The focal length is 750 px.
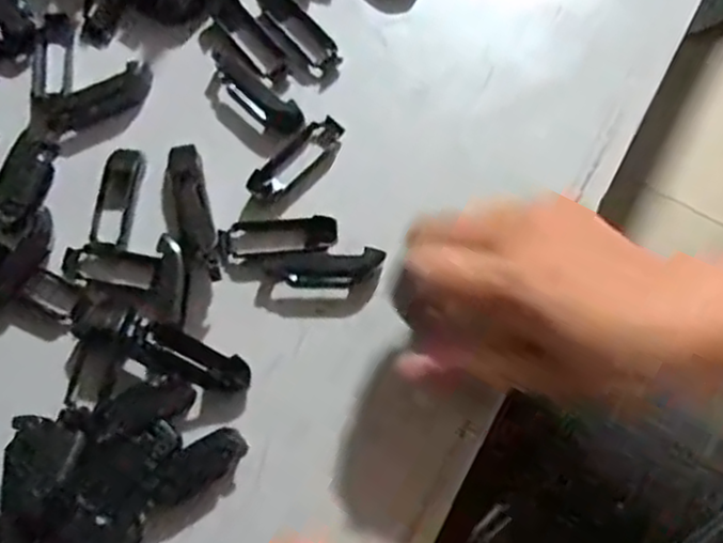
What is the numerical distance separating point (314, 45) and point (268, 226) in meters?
0.100

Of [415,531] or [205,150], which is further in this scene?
[205,150]

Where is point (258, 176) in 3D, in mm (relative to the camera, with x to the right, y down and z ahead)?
(-50, -46, 364)

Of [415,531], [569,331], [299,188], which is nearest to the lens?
[569,331]

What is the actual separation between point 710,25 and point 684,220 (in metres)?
0.275

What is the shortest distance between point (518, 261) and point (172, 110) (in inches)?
7.77

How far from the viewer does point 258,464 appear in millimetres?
332

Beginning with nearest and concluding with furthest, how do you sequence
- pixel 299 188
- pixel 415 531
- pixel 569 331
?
pixel 569 331
pixel 415 531
pixel 299 188

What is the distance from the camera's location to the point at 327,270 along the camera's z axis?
352 mm

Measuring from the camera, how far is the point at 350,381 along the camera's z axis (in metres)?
0.341

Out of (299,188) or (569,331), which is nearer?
(569,331)

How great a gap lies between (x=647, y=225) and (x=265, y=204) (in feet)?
2.370

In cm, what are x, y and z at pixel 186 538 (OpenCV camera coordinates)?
(-7.6, 11.5, 32.5)

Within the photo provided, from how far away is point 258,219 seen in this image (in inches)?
14.06

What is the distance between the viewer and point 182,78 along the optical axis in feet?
1.245

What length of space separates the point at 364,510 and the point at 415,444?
37mm

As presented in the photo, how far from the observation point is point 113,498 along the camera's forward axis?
0.322 m

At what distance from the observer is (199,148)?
37.0 centimetres

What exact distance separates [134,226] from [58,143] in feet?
0.194

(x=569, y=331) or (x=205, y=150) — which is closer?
(x=569, y=331)

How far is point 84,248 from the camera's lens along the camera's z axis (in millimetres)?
347

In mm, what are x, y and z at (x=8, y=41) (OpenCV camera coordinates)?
(-178, -116, 378)

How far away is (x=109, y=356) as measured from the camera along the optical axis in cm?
33.3
